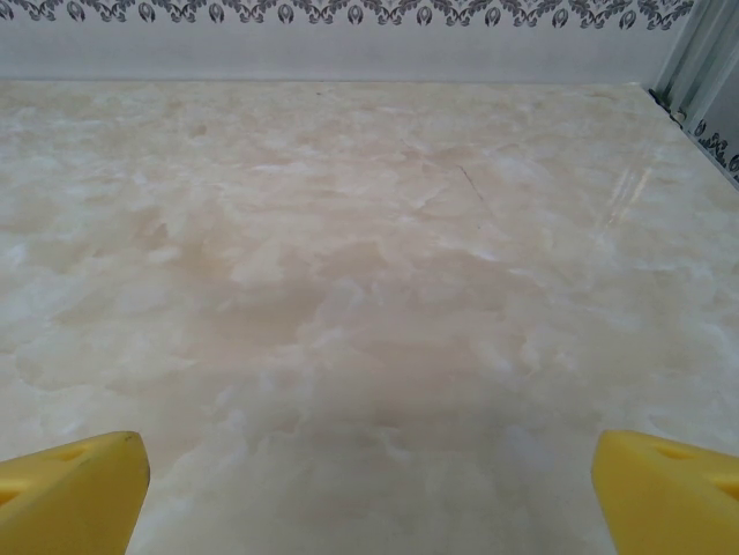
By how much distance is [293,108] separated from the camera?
0.360 m

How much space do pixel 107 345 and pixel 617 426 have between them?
0.225m

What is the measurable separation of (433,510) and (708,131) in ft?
1.450

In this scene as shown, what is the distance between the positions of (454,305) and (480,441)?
0.069 meters

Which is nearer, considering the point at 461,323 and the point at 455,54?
the point at 461,323

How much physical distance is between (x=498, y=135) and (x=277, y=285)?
0.686 ft

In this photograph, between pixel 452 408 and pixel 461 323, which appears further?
pixel 461 323

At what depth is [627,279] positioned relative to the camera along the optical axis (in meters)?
0.241

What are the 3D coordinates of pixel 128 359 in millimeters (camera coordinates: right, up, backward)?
(-108, -34, -203)

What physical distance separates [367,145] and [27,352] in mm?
235

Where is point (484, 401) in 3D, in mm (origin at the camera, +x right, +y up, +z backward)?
(48, -50, -192)

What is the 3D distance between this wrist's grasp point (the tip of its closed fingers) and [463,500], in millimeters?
91

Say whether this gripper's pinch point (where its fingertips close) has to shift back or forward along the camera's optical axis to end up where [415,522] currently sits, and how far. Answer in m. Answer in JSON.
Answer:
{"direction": "forward", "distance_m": 0.067}

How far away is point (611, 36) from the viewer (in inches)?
15.96

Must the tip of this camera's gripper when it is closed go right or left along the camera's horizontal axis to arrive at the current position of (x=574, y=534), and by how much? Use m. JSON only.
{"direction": "right", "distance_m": 0.071}

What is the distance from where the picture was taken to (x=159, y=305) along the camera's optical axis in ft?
0.733

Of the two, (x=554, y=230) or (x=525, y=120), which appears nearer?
(x=554, y=230)

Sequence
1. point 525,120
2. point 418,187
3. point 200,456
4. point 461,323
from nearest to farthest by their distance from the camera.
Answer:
point 200,456 → point 461,323 → point 418,187 → point 525,120

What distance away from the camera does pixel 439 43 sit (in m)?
0.408

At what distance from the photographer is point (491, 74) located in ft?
1.409

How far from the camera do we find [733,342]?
0.704 feet

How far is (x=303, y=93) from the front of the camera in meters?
0.379

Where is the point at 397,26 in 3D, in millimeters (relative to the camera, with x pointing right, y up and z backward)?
(25, 226, -397)

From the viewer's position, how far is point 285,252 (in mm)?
250

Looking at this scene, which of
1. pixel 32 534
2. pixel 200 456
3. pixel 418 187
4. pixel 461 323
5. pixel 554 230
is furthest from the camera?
pixel 418 187

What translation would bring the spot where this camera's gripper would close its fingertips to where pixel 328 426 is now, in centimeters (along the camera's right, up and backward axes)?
(-1.7, -2.3, -9.0)

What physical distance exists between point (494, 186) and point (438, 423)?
17.1 centimetres
